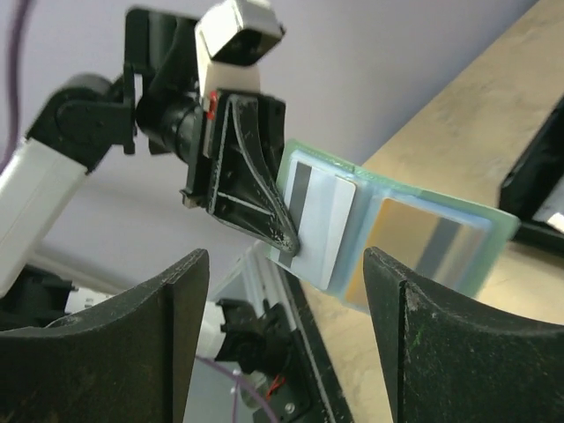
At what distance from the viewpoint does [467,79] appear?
0.62 meters

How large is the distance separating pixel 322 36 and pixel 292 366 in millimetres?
548

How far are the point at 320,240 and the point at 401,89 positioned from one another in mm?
536

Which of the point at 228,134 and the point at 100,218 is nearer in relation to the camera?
the point at 228,134

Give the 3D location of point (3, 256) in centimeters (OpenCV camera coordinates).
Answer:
(-26.6, 3.7, 32.0)

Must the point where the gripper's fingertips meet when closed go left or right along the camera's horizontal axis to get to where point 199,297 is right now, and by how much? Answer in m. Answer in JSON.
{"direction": "left", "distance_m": 0.032}

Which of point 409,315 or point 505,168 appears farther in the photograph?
point 505,168

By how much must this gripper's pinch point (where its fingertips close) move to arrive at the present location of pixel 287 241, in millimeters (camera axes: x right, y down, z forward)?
(1, 3, 109)

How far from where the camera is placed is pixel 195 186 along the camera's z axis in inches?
10.95

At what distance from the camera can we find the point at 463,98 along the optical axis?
1.972 feet

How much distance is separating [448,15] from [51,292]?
75.1 cm

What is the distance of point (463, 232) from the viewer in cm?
20.0

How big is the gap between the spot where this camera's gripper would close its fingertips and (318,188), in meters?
0.10

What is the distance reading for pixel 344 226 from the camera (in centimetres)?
23.3

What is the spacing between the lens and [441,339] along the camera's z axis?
7.3 cm

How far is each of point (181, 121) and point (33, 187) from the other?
5.62 inches

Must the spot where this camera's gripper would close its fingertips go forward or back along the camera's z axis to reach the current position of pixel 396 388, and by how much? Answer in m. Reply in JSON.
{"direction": "back", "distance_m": 0.046}

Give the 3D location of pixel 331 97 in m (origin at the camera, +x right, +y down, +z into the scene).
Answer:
(0.082, -0.223, 0.648)

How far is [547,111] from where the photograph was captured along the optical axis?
47.9 cm

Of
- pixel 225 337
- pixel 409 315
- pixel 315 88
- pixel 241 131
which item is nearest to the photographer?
pixel 409 315

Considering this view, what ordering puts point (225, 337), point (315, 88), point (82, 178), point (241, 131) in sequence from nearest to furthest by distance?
point (241, 131)
point (82, 178)
point (225, 337)
point (315, 88)

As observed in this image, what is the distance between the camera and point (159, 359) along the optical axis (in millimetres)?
90

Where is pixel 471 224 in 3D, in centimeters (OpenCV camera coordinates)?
(10.5, 0.5, 19.7)

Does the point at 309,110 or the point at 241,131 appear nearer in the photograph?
the point at 241,131

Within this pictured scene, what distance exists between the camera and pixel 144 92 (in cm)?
30.5

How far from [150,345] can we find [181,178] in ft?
2.03

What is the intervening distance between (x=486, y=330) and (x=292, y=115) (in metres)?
0.63
